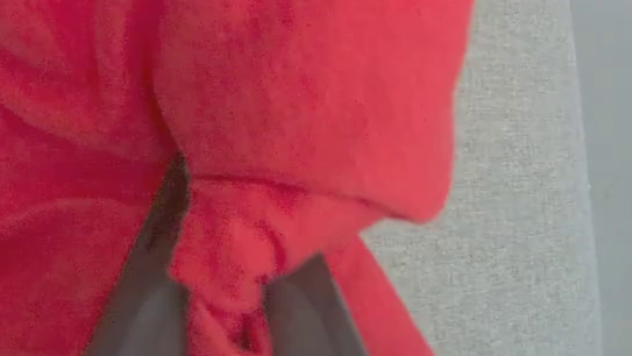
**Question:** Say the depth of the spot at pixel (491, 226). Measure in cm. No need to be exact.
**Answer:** about 23 cm

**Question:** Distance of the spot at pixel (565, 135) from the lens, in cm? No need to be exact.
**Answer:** about 26 cm

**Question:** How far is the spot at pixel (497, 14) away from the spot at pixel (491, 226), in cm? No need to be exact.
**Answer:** about 9 cm

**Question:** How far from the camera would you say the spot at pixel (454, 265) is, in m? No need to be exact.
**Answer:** about 0.22 m

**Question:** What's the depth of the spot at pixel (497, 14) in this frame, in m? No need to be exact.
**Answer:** about 0.24 m

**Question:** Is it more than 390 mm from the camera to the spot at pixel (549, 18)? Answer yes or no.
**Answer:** no

